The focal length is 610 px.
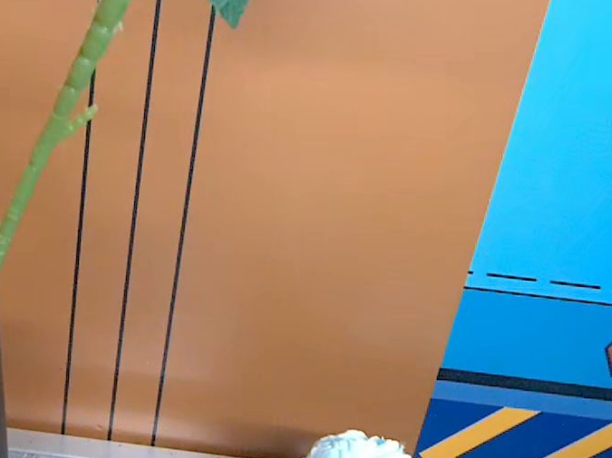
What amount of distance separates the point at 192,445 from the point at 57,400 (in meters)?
0.11

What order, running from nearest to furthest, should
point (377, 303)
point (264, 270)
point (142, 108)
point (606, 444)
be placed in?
1. point (142, 108)
2. point (264, 270)
3. point (377, 303)
4. point (606, 444)

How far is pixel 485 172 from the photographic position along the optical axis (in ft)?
1.52

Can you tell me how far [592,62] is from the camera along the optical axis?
0.45m

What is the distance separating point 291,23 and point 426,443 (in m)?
0.33

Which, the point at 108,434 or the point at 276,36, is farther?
the point at 108,434

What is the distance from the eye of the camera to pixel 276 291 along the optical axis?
18.34 inches

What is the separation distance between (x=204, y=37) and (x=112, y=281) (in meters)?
0.18

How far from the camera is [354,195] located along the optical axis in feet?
1.47

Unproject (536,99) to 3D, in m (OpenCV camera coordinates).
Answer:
(0.138, -0.082, 0.452)

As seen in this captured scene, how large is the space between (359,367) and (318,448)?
0.454 ft

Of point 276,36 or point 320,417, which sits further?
point 320,417

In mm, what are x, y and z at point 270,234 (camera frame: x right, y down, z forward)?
(-28, 3, 446)

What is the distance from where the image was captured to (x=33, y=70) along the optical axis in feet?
1.17

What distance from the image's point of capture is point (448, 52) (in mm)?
423

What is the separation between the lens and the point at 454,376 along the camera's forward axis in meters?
0.53

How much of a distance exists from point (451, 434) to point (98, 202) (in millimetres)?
324

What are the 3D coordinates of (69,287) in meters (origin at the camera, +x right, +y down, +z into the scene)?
(-0.172, 0.042, 0.426)

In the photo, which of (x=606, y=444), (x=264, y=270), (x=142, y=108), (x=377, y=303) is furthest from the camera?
(x=606, y=444)

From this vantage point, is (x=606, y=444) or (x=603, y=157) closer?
(x=603, y=157)

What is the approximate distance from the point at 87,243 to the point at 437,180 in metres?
0.24

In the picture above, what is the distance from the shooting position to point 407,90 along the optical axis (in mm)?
427

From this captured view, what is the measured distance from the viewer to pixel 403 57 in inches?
16.43
